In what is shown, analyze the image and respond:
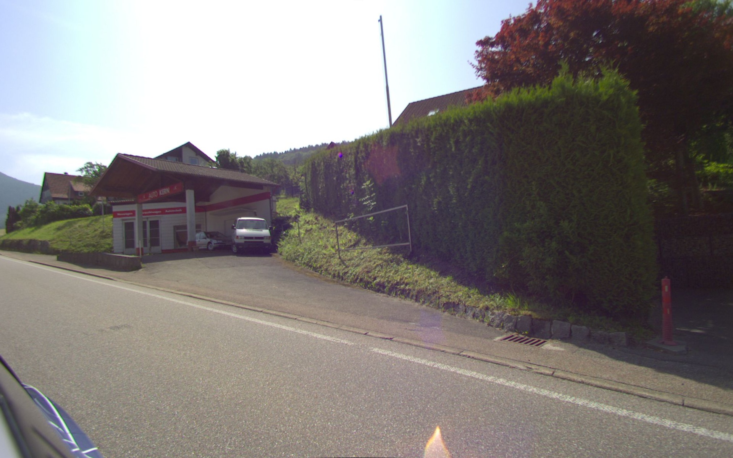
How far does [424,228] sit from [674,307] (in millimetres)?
5092

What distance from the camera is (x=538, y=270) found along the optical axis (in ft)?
18.7

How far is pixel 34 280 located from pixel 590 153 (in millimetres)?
17590

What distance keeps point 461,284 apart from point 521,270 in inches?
52.9

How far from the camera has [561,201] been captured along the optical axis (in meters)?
5.70

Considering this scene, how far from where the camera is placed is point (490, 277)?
6809 millimetres

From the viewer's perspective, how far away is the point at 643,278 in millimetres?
5129

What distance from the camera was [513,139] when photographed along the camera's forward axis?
6137 millimetres

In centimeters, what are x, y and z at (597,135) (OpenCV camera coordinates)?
(339, -128, 546)

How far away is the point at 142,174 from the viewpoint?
79.6 ft

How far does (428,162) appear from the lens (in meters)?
8.53

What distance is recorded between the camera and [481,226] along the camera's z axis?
6.78 meters

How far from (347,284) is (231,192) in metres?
20.0

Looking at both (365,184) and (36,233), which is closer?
(365,184)

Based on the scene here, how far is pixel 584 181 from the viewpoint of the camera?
18.2 feet

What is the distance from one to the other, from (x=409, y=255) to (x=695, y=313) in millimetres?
5415

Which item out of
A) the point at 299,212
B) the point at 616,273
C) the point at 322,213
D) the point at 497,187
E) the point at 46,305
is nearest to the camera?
the point at 616,273

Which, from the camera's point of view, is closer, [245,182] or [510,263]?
[510,263]

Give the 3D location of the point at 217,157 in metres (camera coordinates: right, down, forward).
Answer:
(-16.78, -8.03, 44.45)

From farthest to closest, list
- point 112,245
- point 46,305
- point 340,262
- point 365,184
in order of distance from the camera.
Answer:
point 112,245
point 340,262
point 365,184
point 46,305

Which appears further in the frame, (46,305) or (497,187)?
(46,305)

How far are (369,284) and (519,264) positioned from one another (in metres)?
4.49

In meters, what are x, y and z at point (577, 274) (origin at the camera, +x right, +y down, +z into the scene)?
(3.08, 0.66, 5.43)
